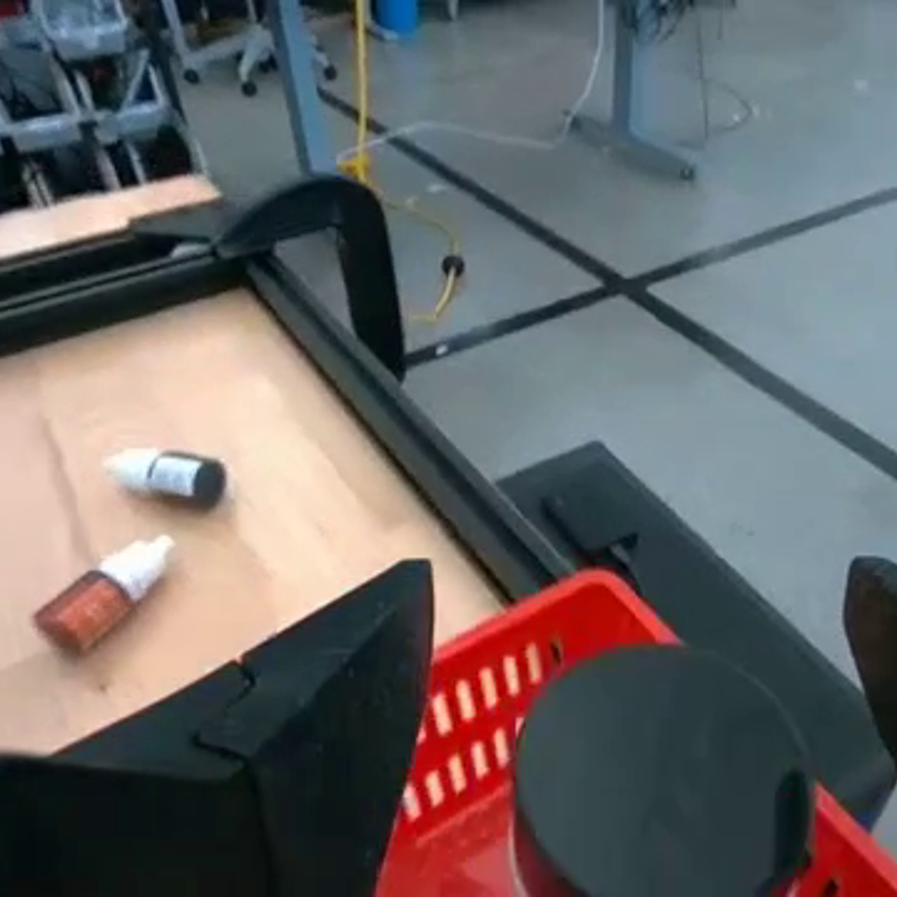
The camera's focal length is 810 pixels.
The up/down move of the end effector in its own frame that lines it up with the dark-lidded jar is 2.8 cm down.
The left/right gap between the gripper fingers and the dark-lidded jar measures 0.4 cm to the right.
